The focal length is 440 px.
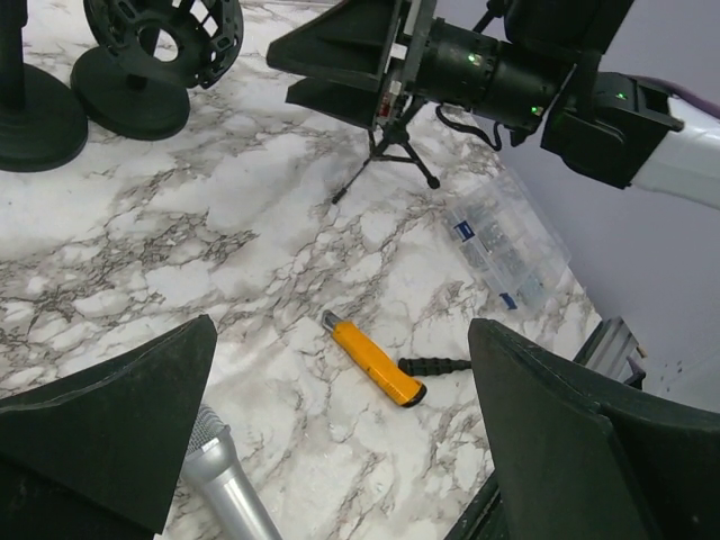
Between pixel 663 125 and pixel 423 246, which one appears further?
pixel 423 246

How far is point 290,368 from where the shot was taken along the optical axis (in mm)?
437

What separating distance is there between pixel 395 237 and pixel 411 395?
0.708 ft

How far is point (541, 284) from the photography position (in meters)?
0.718

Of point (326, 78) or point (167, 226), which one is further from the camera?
point (167, 226)

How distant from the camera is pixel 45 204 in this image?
1.217 ft

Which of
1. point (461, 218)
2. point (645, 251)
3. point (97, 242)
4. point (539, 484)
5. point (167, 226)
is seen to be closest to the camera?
point (539, 484)

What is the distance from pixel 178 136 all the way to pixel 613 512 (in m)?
0.502

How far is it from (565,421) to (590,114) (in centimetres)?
29.7

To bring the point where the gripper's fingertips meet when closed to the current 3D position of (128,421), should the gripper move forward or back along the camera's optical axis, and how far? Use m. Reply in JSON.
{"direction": "back", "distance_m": 0.056}

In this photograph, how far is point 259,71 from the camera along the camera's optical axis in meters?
0.576

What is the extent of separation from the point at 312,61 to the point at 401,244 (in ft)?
1.086

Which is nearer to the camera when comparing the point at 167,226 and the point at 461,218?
the point at 167,226

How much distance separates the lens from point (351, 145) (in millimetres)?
620

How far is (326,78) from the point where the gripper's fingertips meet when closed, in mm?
210

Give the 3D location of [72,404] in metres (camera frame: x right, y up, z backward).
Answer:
(-0.052, -0.023, -0.078)

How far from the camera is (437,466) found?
0.487m

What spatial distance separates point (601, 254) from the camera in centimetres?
82.2

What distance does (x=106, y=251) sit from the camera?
384 mm

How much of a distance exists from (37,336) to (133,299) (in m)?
0.073

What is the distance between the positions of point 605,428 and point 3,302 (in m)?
0.404

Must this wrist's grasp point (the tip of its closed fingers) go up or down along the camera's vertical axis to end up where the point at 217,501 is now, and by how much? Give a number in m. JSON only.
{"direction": "down", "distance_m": 0.150}

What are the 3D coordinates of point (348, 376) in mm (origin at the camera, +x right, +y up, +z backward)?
(-16, -107, -470)

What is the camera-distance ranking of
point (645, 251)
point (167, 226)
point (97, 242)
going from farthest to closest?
point (645, 251)
point (167, 226)
point (97, 242)

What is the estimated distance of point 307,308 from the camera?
0.475 meters

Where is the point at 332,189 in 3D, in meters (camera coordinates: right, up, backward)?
(-0.039, 0.110, -0.565)

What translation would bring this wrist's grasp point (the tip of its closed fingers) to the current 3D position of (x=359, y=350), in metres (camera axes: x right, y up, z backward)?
(0.003, -0.061, -0.321)
